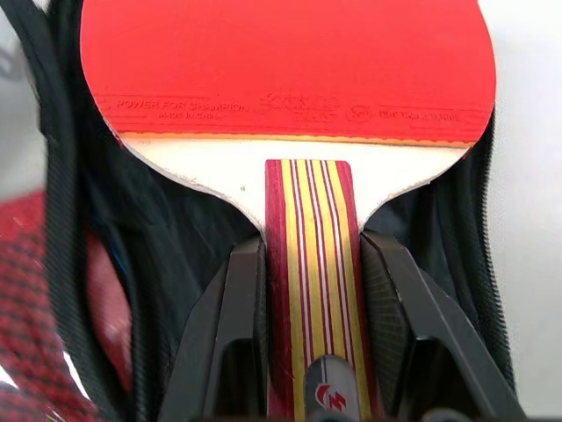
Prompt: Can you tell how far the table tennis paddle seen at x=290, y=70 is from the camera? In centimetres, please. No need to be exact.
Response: 11 centimeters

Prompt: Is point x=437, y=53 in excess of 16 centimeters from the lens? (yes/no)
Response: no

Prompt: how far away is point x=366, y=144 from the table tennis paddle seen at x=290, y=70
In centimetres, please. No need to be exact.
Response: 3 centimeters

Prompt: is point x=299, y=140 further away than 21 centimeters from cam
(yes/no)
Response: no

